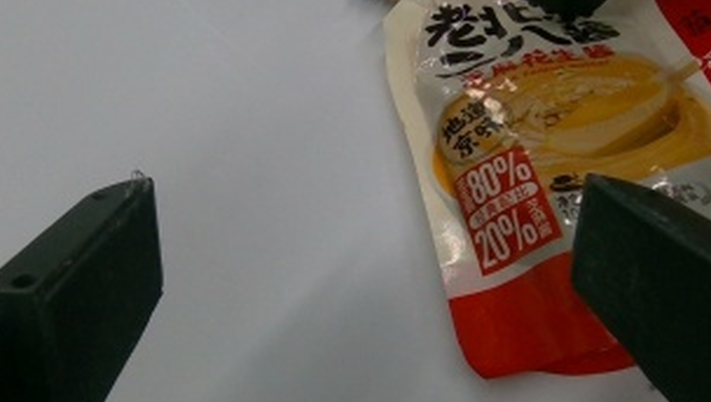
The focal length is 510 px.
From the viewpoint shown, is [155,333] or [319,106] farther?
[319,106]

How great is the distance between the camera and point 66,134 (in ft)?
0.614

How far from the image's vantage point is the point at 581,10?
0.559ft

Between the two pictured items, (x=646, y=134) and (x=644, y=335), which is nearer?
(x=644, y=335)

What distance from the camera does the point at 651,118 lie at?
139mm

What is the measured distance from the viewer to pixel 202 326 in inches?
5.81

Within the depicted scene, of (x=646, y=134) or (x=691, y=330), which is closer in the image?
(x=691, y=330)

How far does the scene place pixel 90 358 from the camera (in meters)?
0.071

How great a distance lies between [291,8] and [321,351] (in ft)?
0.457

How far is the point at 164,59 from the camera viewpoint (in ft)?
0.657

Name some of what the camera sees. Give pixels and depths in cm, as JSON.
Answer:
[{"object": "spouted pouch", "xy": [541, 174], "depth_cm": 13.6}]

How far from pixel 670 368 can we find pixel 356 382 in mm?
77

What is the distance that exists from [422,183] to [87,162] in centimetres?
12.2

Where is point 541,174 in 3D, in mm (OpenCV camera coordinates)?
(48, -7, 136)

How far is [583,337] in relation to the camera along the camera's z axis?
125 mm

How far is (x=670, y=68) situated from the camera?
15.1 cm

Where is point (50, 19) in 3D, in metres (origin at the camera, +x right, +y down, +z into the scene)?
(-0.142, -0.084, 0.220)

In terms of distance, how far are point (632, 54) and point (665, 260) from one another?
100mm
